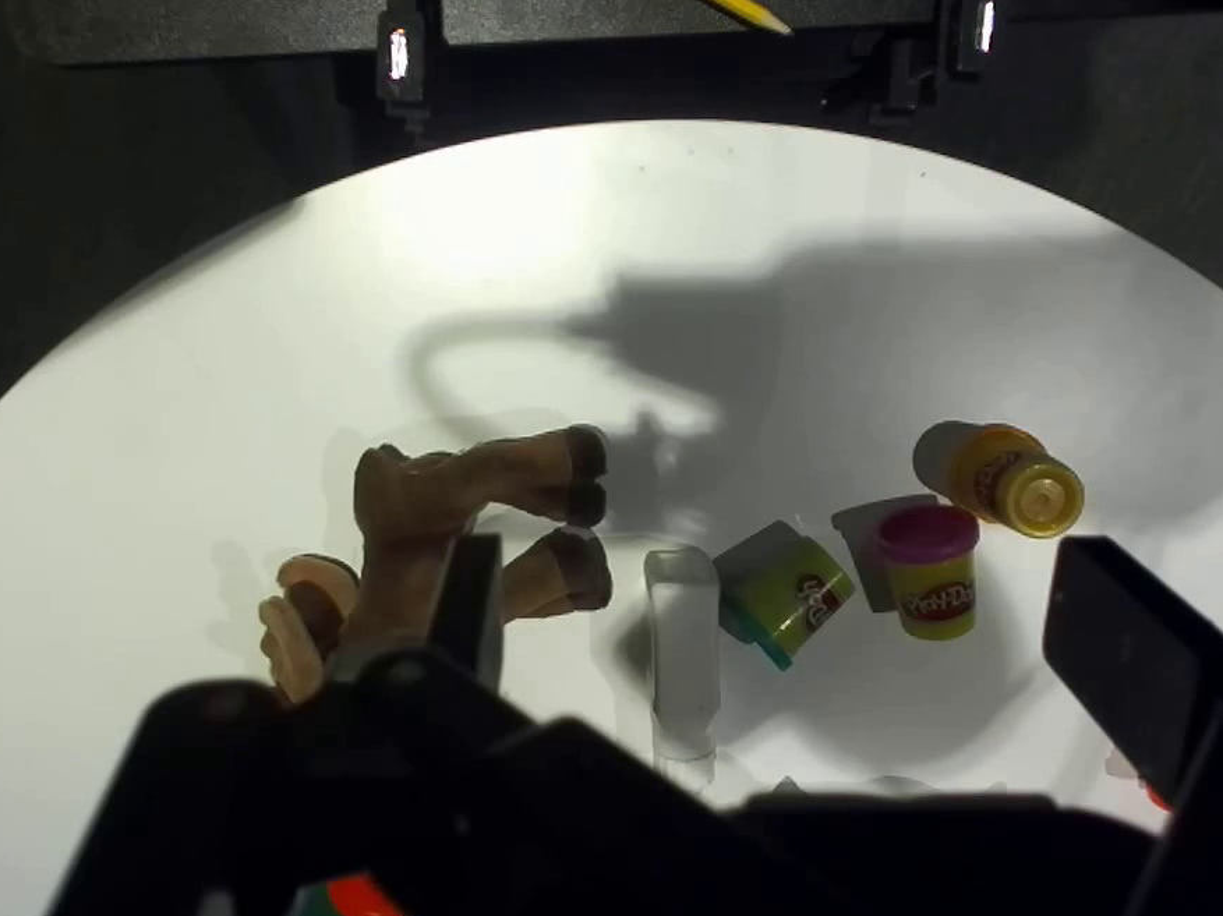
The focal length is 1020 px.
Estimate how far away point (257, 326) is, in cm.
51.9
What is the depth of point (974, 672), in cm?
55.6
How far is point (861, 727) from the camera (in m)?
0.564
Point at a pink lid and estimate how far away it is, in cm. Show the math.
Pixel: (926, 533)
Edge pixels: (877, 534), (978, 534)
Apparent size = 978 - 877 = 101 px
Real size ~ 4.6 cm
Distance from the camera = focal length * real size / apparent size = 1020 * 4.6 / 101 = 46.5 cm
